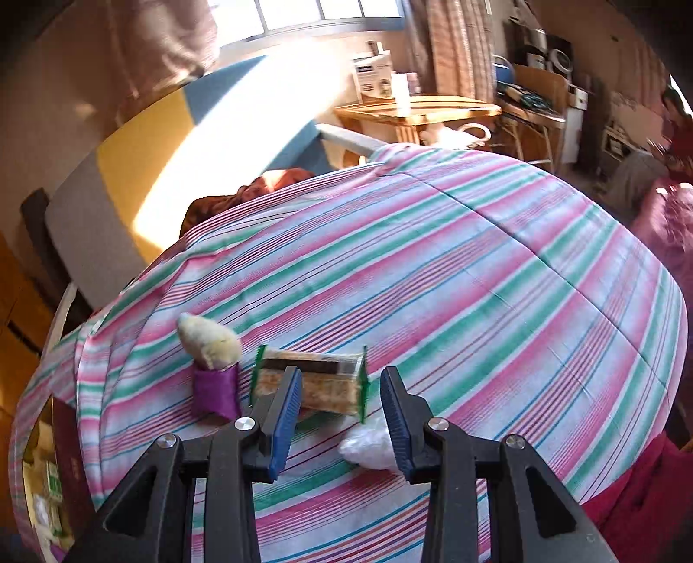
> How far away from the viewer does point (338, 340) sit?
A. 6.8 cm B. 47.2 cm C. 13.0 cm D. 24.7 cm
D. 24.7 cm
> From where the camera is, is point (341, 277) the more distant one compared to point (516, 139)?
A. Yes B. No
B. No
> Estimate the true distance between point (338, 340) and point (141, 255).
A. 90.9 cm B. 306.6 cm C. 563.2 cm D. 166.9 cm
A. 90.9 cm
